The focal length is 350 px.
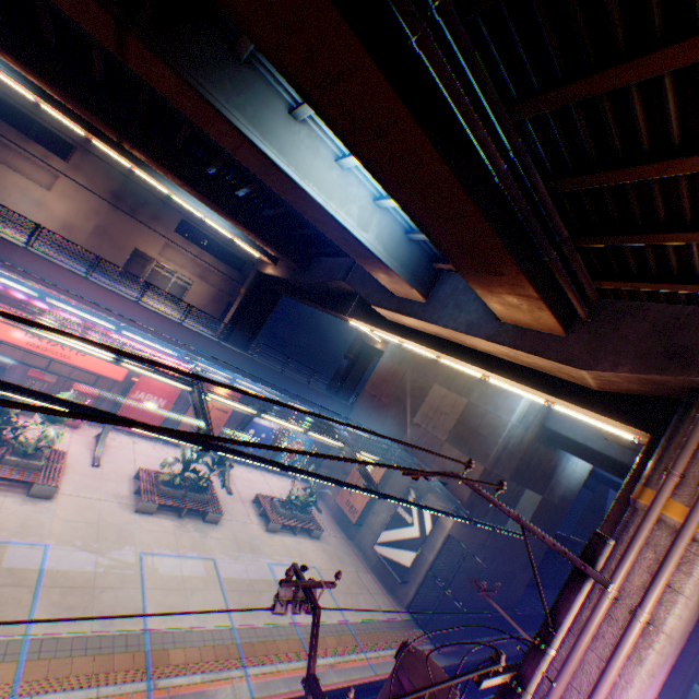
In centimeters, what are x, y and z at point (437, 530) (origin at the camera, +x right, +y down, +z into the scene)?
(504, 1037, 2005)

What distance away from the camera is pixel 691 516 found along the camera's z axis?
22.0ft

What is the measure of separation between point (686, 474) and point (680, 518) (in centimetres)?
88

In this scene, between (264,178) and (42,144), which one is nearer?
(264,178)

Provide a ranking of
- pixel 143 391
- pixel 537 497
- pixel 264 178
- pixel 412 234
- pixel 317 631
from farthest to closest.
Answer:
pixel 537 497 > pixel 143 391 > pixel 412 234 > pixel 264 178 > pixel 317 631

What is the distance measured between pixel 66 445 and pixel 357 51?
1997 centimetres

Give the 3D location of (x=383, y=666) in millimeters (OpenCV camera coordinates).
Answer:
(1443, 13312, 14664)

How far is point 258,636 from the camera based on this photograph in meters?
12.7

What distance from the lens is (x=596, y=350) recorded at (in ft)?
29.0

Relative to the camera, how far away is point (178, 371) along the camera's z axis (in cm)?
270

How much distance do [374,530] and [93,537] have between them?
15.8 meters

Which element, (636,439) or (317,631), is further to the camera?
(636,439)

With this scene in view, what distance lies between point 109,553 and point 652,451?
55.9 feet

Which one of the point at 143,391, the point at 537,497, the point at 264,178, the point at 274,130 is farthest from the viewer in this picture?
the point at 537,497

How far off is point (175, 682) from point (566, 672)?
10.1 meters

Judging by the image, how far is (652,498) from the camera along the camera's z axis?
23.6 feet

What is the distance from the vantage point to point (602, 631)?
7.11 metres

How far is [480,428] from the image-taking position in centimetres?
2092

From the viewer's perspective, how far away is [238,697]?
34.1 ft

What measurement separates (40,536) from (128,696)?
5.95m

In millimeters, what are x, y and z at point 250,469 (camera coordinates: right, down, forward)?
(-7132, 8630, 25219)

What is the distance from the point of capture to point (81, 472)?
609 inches
